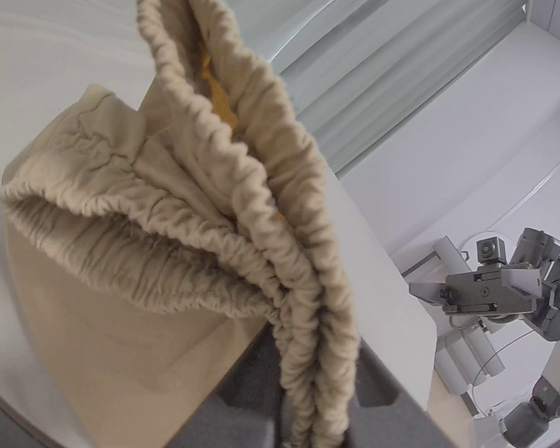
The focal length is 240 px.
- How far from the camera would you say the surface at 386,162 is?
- It's roughly 79.7 in from the lens.
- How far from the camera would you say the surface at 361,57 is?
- It's roughly 47.6 in from the lens.
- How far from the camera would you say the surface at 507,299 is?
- It's roughly 7.3 in from the lens.
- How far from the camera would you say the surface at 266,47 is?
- It's roughly 40.0 in from the lens.
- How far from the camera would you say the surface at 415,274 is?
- It's roughly 86.4 in from the lens.
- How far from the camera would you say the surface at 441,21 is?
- It's roughly 41.8 in from the lens.
